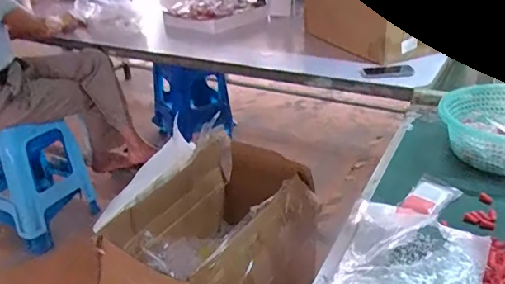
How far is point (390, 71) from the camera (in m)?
1.462
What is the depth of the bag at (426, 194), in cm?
86.2
